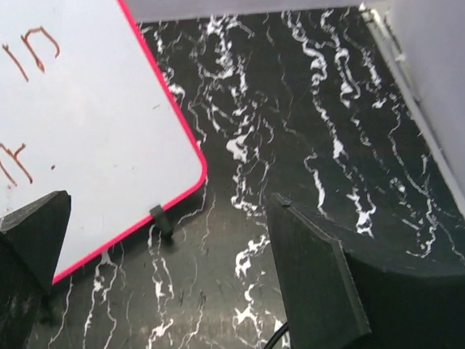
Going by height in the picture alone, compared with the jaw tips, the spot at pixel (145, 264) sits lower.
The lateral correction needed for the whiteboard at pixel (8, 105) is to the left.
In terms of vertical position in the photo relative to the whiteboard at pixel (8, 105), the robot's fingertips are further down.
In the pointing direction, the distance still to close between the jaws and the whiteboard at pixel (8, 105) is 5.7 inches.
